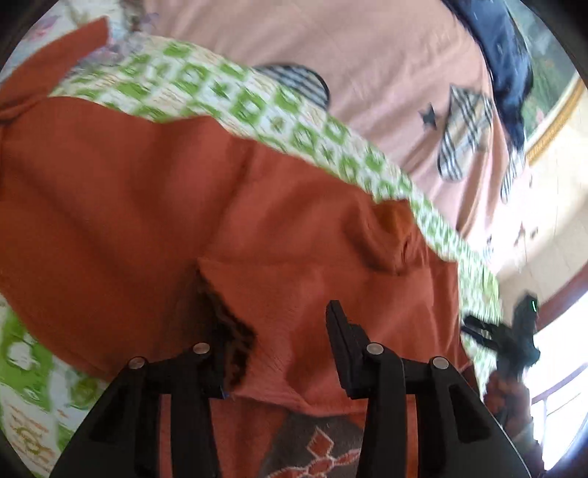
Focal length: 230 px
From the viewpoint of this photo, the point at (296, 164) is 21.5cm away.
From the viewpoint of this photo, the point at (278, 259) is 15.6cm away.
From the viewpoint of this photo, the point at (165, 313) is 10.5cm away.
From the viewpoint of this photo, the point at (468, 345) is 33.1cm away.
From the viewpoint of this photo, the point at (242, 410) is 9.4cm away.
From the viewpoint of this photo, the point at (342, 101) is 28.0cm away.
